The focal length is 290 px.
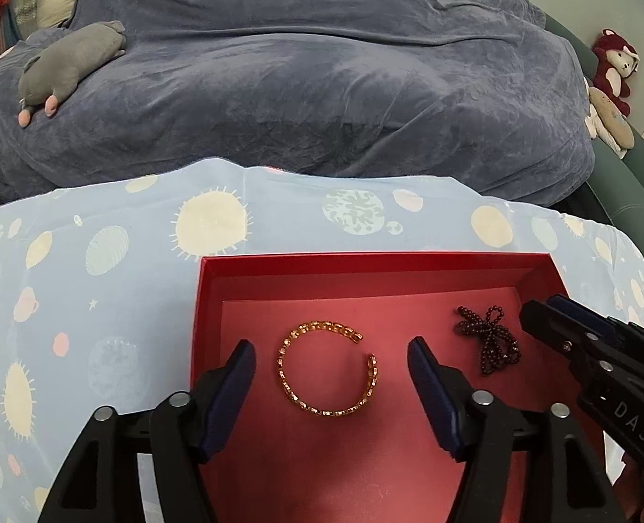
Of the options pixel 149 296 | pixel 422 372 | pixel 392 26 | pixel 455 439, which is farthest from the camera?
pixel 392 26

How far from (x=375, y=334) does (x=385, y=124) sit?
21.97 inches

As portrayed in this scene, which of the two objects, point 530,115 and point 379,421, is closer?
point 379,421

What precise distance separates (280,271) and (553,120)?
3.419 ft

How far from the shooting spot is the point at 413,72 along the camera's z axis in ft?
1.918

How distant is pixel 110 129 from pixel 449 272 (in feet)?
2.417

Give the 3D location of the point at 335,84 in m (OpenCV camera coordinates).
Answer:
(0.028, -0.385, 0.533)

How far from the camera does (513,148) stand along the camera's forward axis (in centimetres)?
63.4

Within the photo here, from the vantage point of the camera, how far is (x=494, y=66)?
67.7 cm

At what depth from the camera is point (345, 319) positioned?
0.177 metres

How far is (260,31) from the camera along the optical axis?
0.672 metres

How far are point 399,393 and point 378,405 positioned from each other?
0.050 feet

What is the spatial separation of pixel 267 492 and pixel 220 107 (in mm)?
635

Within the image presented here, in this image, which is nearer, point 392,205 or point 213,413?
point 213,413

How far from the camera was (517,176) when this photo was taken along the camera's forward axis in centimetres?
70.5

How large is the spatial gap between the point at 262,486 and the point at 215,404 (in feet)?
0.301

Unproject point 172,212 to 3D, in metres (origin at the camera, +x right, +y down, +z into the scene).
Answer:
(-0.124, -0.041, 0.211)

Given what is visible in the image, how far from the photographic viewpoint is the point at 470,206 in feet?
0.826

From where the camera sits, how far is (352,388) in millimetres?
154

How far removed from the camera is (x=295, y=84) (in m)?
0.523

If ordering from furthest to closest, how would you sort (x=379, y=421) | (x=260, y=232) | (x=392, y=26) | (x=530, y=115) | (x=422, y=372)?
(x=392, y=26)
(x=530, y=115)
(x=260, y=232)
(x=379, y=421)
(x=422, y=372)

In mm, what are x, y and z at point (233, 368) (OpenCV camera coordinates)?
(-30, 36, 89)

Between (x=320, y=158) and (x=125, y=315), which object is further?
(x=320, y=158)
